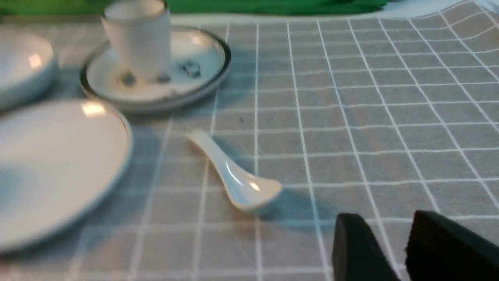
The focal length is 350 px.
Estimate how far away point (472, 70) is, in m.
0.446
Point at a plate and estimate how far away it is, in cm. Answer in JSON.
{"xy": [66, 139], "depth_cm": 37.2}
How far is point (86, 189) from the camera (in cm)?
32.0
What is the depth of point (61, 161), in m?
0.351
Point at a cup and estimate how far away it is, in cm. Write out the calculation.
Position in the image: (135, 20)
Edges: (109, 41), (170, 41)
Size in the image = 170 - 109 = 61 px
Physical size ≈ 6.8 cm
Distance = focal length × physical size / size in the image = 350 × 6.8 / 61 = 39.0 cm
